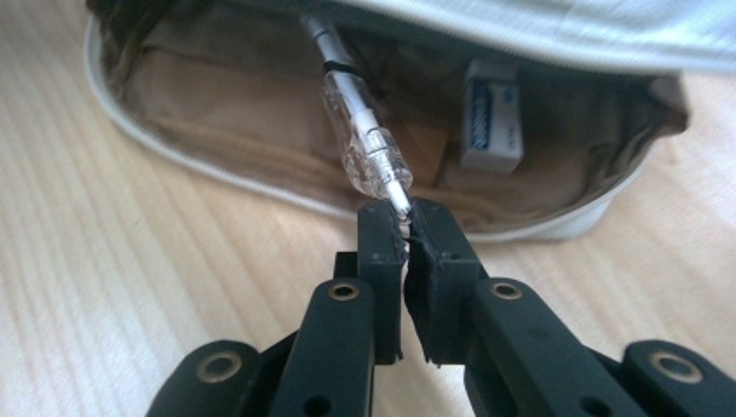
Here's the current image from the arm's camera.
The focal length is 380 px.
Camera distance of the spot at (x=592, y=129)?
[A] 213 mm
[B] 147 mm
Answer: [B]
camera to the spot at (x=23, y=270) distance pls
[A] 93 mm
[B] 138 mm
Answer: [B]
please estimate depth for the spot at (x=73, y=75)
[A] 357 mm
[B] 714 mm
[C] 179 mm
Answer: [C]
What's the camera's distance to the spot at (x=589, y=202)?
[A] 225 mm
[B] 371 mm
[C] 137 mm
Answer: [C]
